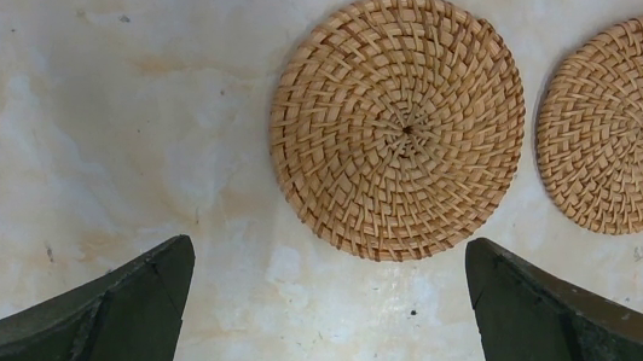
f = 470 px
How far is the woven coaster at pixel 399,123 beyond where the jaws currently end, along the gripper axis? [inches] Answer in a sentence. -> The gripper's remaining advance to be level with the woven coaster at pixel 399,123 is 2 inches.
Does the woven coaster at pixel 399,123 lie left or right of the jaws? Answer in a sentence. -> With respect to the fingers, the woven coaster at pixel 399,123 is located on the right.
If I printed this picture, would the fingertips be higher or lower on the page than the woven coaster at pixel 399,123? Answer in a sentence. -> In the picture, the fingertips appear lower than the woven coaster at pixel 399,123.
